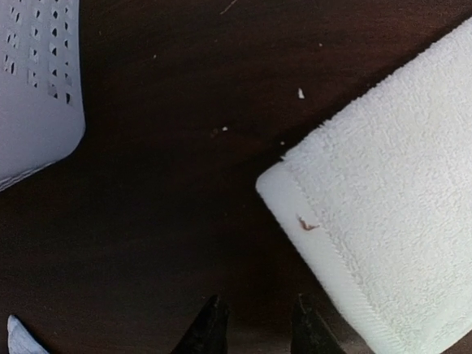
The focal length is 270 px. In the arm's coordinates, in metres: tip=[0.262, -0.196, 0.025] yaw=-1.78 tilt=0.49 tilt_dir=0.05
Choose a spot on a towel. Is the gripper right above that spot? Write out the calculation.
Towel: pixel (390, 199)
Going straight down, the gripper lands at: (263, 292)
Gap right in the image ≈ 0.052 m
Gap up in the image ≈ 0.041 m
Image right, in the arm's axes = (cos(yaw), sin(yaw)) = (cos(-1.78), sin(-1.78)) = (-0.208, -0.978)
Image up, in the arm's axes = (-sin(yaw), cos(yaw)) = (0.978, -0.208)
Move = gap right × image right + gap up × image up = 0.052 × (-0.208, -0.978) + 0.041 × (0.978, -0.208) = (0.029, -0.059) m
New position = tip + move = (0.262, -0.196) + (0.029, -0.059) = (0.291, -0.255) m
Distance to move = √(0.029² + (-0.059)²) = 0.066 m
Lined up (within 0.02 m)? 0.066 ≥ 0.02, so no
